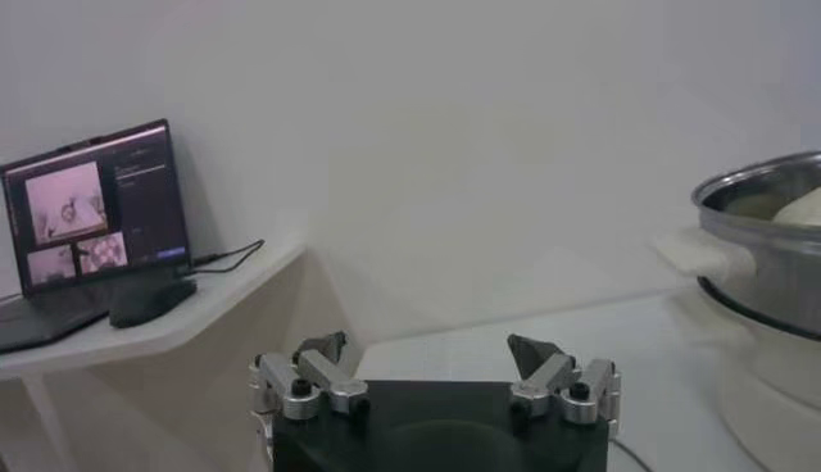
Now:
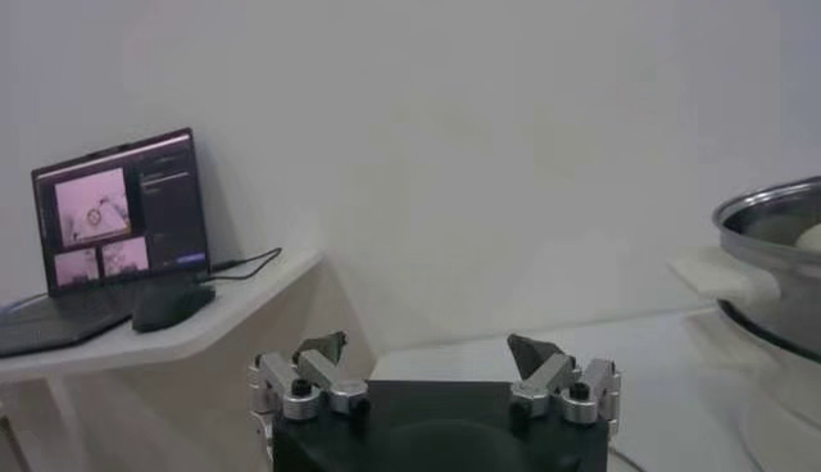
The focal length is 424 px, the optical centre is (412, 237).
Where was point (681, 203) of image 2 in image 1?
[662, 186]
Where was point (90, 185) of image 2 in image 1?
[62, 180]
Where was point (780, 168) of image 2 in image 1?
[756, 150]
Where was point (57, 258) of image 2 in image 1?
[30, 256]
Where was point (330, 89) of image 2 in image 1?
[309, 77]
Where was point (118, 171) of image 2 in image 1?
[92, 165]
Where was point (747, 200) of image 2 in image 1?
[725, 180]
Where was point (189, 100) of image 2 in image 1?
[164, 91]
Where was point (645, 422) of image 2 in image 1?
[629, 401]
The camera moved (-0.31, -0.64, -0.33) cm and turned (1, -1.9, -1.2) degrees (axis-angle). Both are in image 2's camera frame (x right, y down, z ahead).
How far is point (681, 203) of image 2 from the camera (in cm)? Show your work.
Match in image 1: (662, 186)
Lens distortion: small
Corrected for the turn = (662, 186) rotated by (-1, 1.9, 1.2) degrees = (682, 198)
Shift in y = 198 - 203 = -5 px, too small to triangulate
Depth: about 63.1 cm
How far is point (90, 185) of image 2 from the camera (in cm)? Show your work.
Match in image 1: (62, 180)
Lens distortion: small
Corrected for the turn = (62, 180) rotated by (-1, 1.9, 1.2) degrees = (87, 182)
Shift in x = 87 - 90 = -3 px, too small to triangulate
Depth: about 77.2 cm
